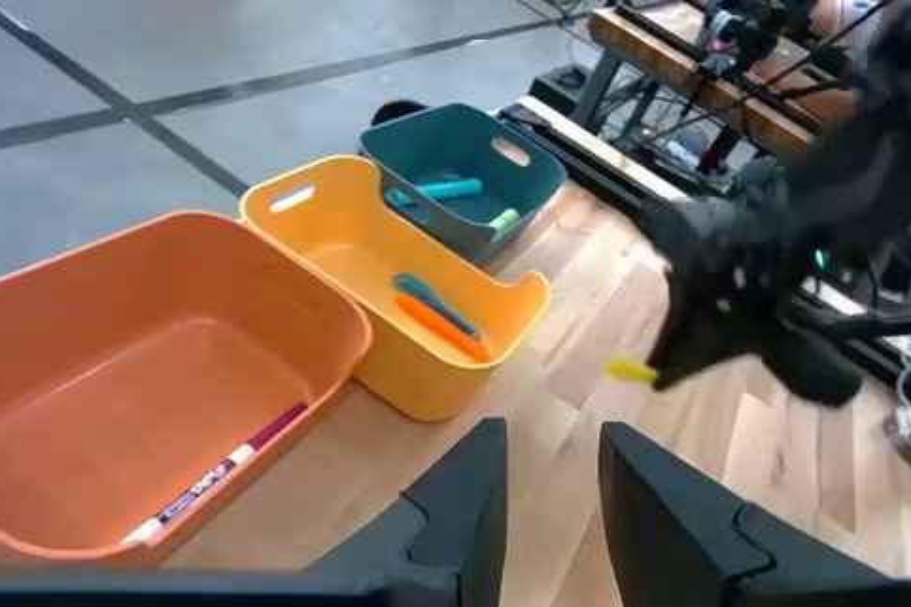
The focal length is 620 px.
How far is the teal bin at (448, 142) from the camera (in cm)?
64.2
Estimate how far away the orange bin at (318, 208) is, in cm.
45.1
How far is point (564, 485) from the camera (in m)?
0.445
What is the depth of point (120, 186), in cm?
168.9
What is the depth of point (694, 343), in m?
0.412
